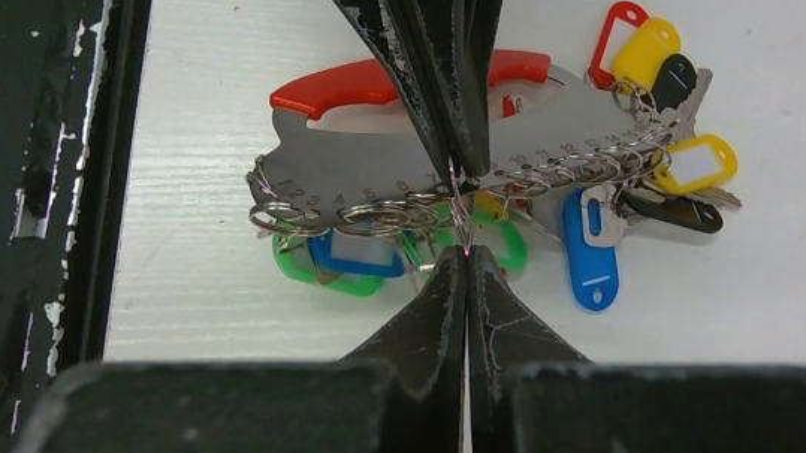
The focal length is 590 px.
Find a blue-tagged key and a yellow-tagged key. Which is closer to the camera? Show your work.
Blue-tagged key: pixel (592, 266), depth ~ 22.3 cm
Yellow-tagged key: pixel (703, 162), depth ~ 24.9 cm
Depths: 22.3 < 24.9
Closer to the camera: blue-tagged key
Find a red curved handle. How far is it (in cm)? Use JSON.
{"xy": [361, 82], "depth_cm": 21.0}
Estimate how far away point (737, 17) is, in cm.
27.4
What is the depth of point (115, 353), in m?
0.198
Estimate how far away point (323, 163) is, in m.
0.170
